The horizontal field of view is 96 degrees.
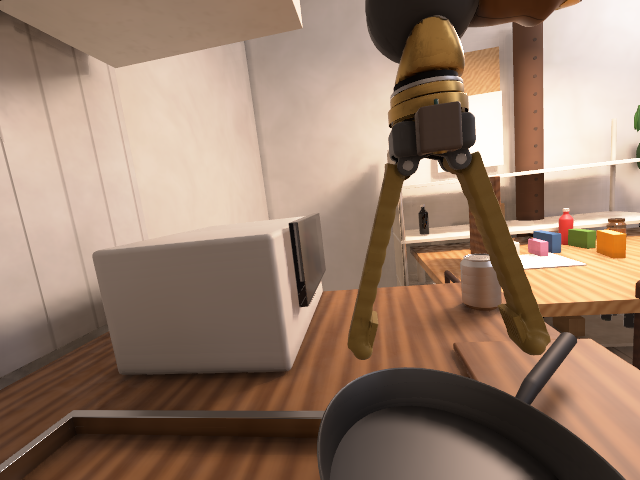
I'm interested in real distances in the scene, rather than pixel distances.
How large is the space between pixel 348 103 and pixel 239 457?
257.6cm

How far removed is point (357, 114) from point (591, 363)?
2.391 meters

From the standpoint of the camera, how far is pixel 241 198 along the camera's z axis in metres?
2.169

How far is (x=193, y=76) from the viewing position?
166.7 centimetres

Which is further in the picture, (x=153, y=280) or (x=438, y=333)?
(x=438, y=333)

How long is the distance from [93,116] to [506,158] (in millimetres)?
2682

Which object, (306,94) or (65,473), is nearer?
(65,473)

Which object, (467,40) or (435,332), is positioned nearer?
(435,332)

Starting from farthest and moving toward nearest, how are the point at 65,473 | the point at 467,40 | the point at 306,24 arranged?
the point at 306,24, the point at 467,40, the point at 65,473

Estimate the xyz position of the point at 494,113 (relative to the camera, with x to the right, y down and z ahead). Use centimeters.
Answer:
(136.4, -98.9, 226.9)

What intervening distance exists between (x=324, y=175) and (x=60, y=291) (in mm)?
2103

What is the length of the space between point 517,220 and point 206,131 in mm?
2368

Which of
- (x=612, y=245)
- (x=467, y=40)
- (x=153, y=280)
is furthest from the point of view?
(x=467, y=40)

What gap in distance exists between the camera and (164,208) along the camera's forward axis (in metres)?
1.322

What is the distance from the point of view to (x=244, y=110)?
7.835ft

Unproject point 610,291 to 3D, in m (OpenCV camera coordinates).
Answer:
(1.052, 0.186, 1.051)

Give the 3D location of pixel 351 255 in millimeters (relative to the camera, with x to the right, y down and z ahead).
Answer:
(291, 143, 2681)

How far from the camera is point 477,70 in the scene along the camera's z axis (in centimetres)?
224.1

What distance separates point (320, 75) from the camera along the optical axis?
97.51 inches

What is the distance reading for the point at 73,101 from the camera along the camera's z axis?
2.768 feet

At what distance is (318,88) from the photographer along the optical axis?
98.24 inches

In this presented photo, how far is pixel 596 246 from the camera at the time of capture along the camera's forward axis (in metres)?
1.664

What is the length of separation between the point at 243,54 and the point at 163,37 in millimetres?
2000
